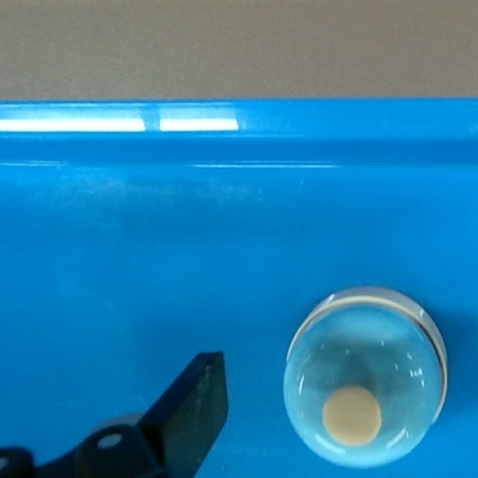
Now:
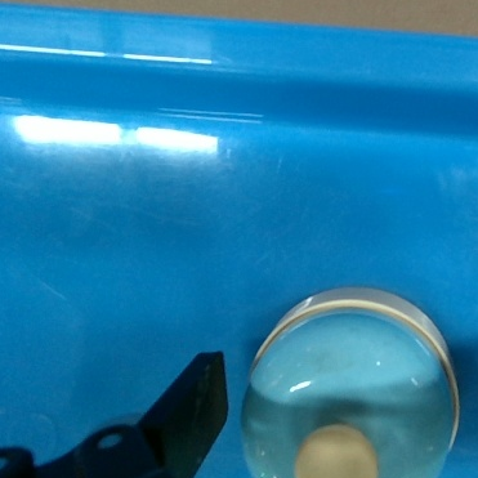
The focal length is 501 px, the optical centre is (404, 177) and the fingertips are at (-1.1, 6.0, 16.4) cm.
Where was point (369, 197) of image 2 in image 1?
[368, 216]
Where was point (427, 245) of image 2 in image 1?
[416, 250]
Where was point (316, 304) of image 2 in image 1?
[336, 300]
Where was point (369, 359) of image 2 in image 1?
[375, 340]
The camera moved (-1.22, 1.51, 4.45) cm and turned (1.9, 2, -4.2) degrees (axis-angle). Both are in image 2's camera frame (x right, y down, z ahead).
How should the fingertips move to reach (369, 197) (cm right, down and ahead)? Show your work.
Same point in image 1: (368, 216)
Lens distortion: small
Without the rotation = (368, 216) rotated by (-1.9, -2, 4.2) degrees = (347, 229)
Parallax in y = 229 - 197 = 32 px
Pixels from centre = 229 - 177 = 52 px
Depth = (focal length * move down - pixels from centre * move ahead) / parallax = (501 * 1.51 - 52 * 4.45) / 32 = (756.51 - 231.4) / 32 = 525.11 / 32 = 16.4 cm
Right of the camera = (x - centre x) * depth / focal length = (369 - 404) * 16.4 / 501 = -1.1 cm
Down from the camera = (y - centre y) * depth / focal length = (197 - 177) * 16.4 / 501 = 0.7 cm
Offset = (right, down, depth) - fingertips = (-1.1, 0.7, 16.4) - (-1.1, 6.0, 16.4) = (0.0, -5.3, 0.0) cm
If I closed now, would that point be between the fingertips? no
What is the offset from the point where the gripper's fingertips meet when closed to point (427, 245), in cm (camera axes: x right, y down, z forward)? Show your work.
Same point in image 1: (416, 250)
Lens distortion: small
Without the rotation = (416, 250) rotated by (-1.9, -2, 4.2) degrees = (393, 267)
Parallax in x = 393 - 427 = -34 px
Pixels from centre = 393 - 404 = -11 px
Depth = (focal length * move right - pixels from centre * move ahead) / parallax = (501 * (-1.22) - (-11) * 4.45) / (-34) = (-611.22 - (-48.95)) / (-34) = -562.27 / (-34) = 16.5 cm
Right of the camera = (x - centre x) * depth / focal length = (427 - 404) * 16.5 / 501 = 0.8 cm
Down from the camera = (y - centre y) * depth / focal length = (245 - 177) * 16.5 / 501 = 2.2 cm
Offset = (right, down, depth) - fingertips = (0.8, 2.2, 16.5) - (-1.1, 6.0, 16.4) = (1.9, -3.8, 0.1) cm
If I closed now, would that point be between the fingertips? no
